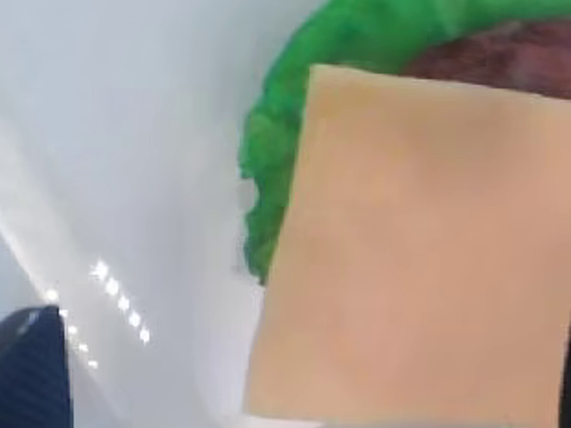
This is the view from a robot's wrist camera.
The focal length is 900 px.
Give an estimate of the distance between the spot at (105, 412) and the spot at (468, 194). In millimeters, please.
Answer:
~127 millimeters.
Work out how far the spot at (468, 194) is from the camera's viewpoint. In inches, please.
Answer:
~7.1 inches.
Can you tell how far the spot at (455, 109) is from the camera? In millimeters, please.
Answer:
~172 millimeters.
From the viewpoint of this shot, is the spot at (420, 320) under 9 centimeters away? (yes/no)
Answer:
No.
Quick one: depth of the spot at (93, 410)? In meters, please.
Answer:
~0.250 meters.
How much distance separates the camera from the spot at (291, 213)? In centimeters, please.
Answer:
~18.1 centimeters.
